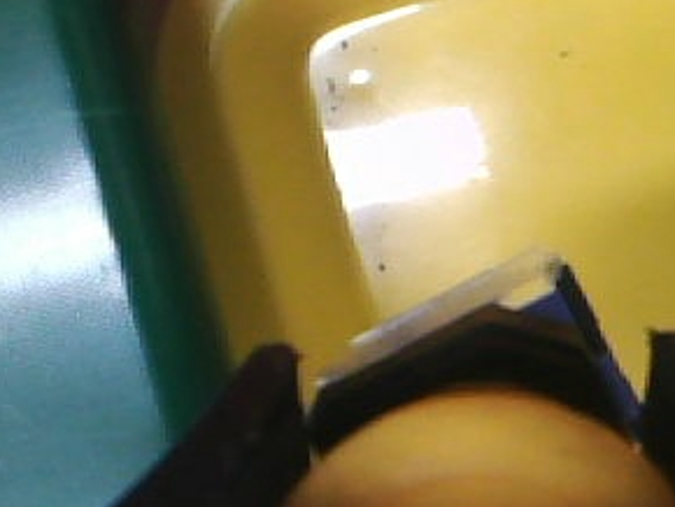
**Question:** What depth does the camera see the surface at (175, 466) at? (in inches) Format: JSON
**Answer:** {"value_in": 3.7}

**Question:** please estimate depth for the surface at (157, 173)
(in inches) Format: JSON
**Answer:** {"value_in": 8.3}

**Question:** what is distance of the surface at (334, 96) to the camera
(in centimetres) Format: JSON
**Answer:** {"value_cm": 26.3}

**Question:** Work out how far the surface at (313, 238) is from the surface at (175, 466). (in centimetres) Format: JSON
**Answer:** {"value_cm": 16.3}

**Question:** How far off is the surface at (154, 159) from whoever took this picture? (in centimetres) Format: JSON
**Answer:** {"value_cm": 21.0}

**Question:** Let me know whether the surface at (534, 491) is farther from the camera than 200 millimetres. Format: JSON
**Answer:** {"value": false}

